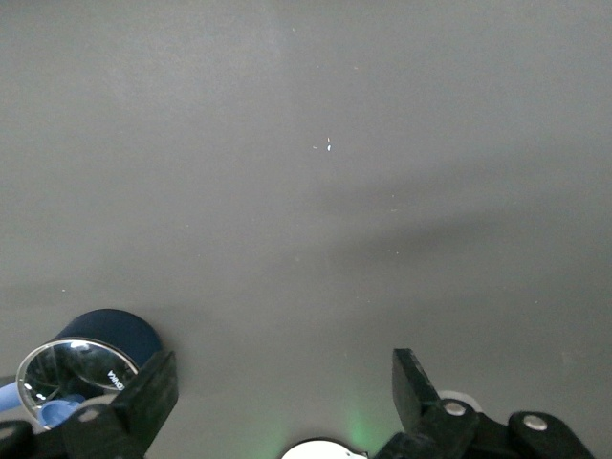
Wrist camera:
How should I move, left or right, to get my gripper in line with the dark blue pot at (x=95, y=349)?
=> left
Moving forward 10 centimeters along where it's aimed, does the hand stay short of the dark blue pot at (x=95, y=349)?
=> Yes.
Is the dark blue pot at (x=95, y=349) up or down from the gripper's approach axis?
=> Down.
